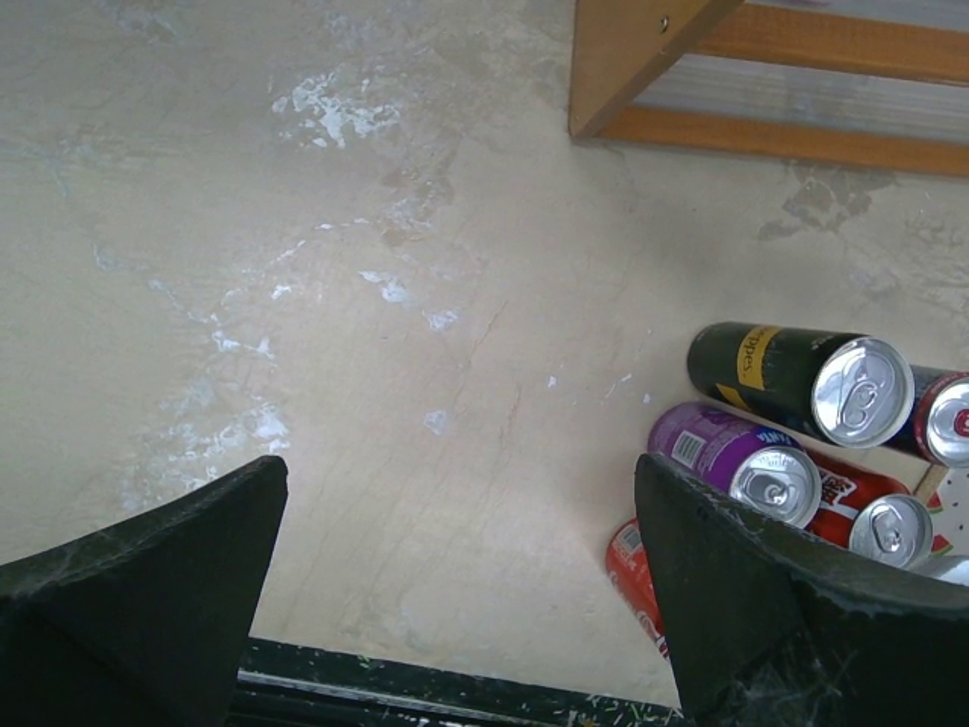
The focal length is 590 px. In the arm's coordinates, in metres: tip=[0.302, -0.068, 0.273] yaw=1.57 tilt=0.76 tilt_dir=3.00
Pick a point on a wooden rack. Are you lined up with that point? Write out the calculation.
Wooden rack: pixel (630, 41)
Where the gripper would land, going straight down: (424, 376)
Gap right in the image ≈ 0.095 m
Gap up in the image ≈ 0.170 m
Image right, in the arm's axes = (cos(yaw), sin(yaw)) = (cos(1.57), sin(1.57)) = (0.001, 1.000)
Image up, in the arm's axes = (-sin(yaw), cos(yaw)) = (-1.000, 0.001)
Move = gap right * image right + gap up * image up = 0.095 * (0.001, 1.000) + 0.170 * (-1.000, 0.001) = (-0.170, 0.095) m
Goal = tip + move = (0.302, -0.068) + (-0.170, 0.095) = (0.132, 0.027) m
Length of the move = sqrt((-0.170)^2 + 0.095^2) = 0.195 m
Lined up (within 0.02 m)? 0.195 >= 0.02, so no
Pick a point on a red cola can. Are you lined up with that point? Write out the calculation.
Red cola can: pixel (869, 514)
Where the gripper would land, going straight down: (424, 376)
Gap right in the image ≈ 0.246 m
Gap up in the image ≈ -0.071 m
Image right, in the arm's axes = (cos(yaw), sin(yaw)) = (cos(1.57), sin(1.57)) = (0.001, 1.000)
Image up, in the arm's axes = (-sin(yaw), cos(yaw)) = (-1.000, 0.001)
Move = gap right * image right + gap up * image up = 0.246 * (0.001, 1.000) + (-0.071) * (-1.000, 0.001) = (0.071, 0.246) m
Goal = tip + move = (0.302, -0.068) + (0.071, 0.246) = (0.373, 0.178) m
Length of the move = sqrt(0.071^2 + 0.246^2) = 0.256 m
Lined up (within 0.02 m)? 0.256 >= 0.02, so no
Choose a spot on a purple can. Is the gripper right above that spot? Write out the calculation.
Purple can: pixel (742, 458)
Where the gripper would land, going straight down: (424, 376)
Gap right in the image ≈ 0.168 m
Gap up in the image ≈ -0.037 m
Image right, in the arm's axes = (cos(yaw), sin(yaw)) = (cos(1.57), sin(1.57)) = (0.001, 1.000)
Image up, in the arm's axes = (-sin(yaw), cos(yaw)) = (-1.000, 0.001)
Move = gap right * image right + gap up * image up = 0.168 * (0.001, 1.000) + (-0.037) * (-1.000, 0.001) = (0.037, 0.168) m
Goal = tip + move = (0.302, -0.068) + (0.037, 0.168) = (0.339, 0.100) m
Length of the move = sqrt(0.037^2 + 0.168^2) = 0.172 m
Lined up (within 0.02 m)? 0.172 >= 0.02, so no
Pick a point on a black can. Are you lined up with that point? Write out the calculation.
Black can: pixel (836, 386)
Where the gripper would land, going straight down: (424, 376)
Gap right in the image ≈ 0.194 m
Gap up in the image ≈ 0.005 m
Image right, in the arm's axes = (cos(yaw), sin(yaw)) = (cos(1.57), sin(1.57)) = (0.001, 1.000)
Image up, in the arm's axes = (-sin(yaw), cos(yaw)) = (-1.000, 0.001)
Move = gap right * image right + gap up * image up = 0.194 * (0.001, 1.000) + 0.005 * (-1.000, 0.001) = (-0.005, 0.194) m
Goal = tip + move = (0.302, -0.068) + (-0.005, 0.194) = (0.297, 0.126) m
Length of the move = sqrt((-0.005)^2 + 0.194^2) = 0.194 m
Lined up (within 0.02 m)? 0.194 >= 0.02, so no
